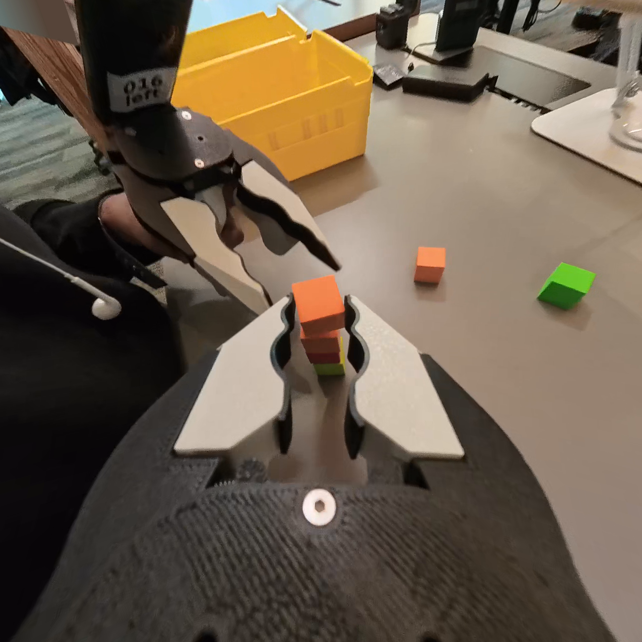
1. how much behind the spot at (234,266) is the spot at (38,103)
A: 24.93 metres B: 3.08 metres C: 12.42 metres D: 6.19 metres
B
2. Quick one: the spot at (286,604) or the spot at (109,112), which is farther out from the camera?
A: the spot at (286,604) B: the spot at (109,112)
B
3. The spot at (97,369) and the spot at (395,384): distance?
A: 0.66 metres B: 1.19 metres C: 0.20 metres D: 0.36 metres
C
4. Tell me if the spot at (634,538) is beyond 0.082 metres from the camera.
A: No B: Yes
B
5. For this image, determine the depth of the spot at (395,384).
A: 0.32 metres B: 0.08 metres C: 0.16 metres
B
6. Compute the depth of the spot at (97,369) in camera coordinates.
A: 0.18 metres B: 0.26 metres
A
